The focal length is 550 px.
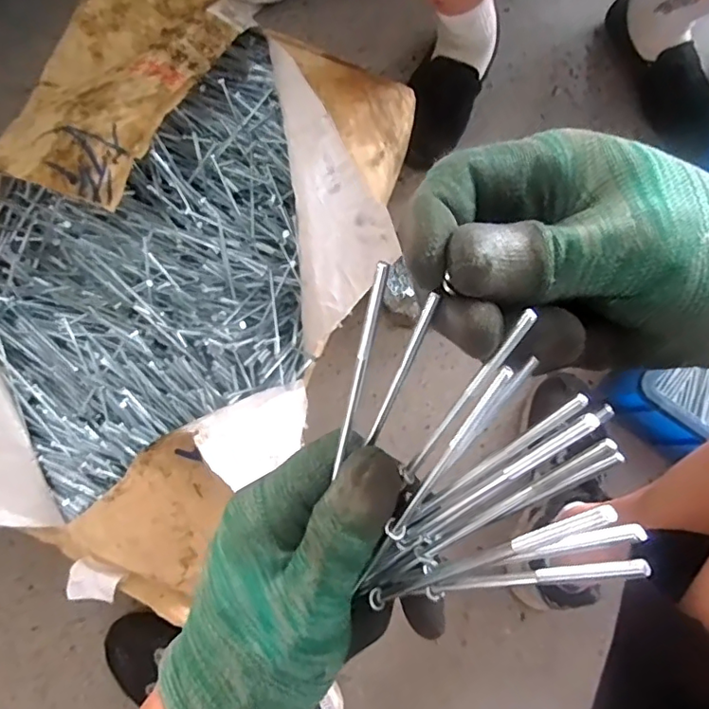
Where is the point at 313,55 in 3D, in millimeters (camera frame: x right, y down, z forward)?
(-55, -400, 731)

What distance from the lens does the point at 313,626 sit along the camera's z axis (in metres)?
0.193

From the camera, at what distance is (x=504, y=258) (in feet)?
0.564

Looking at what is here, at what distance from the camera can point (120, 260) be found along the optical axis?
2.235 feet

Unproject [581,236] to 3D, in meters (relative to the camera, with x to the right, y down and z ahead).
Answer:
(0.073, -0.038, 0.176)

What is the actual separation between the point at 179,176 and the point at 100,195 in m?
0.130

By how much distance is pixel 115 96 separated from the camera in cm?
59.1

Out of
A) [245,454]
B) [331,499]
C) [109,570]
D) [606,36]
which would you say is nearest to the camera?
[331,499]

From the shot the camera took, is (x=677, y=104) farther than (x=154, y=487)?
Yes

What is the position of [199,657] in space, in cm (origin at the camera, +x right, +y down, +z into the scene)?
(-5.7, 11.1, 20.0)

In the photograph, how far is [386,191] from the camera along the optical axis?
2.386 ft

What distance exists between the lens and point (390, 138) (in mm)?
729

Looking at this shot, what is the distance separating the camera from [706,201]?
178 millimetres

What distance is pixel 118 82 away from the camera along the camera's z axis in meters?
0.599

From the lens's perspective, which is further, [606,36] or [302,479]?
[606,36]

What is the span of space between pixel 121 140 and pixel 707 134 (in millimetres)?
793

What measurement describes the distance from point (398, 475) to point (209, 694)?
0.342 ft

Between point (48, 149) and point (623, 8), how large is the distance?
0.840 metres

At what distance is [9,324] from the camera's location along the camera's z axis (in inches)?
25.28

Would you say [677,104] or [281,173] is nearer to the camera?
[281,173]

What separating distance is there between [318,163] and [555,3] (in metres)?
0.568

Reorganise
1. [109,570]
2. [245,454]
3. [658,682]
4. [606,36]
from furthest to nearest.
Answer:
[606,36]
[109,570]
[245,454]
[658,682]

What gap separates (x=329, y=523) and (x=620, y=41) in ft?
3.109
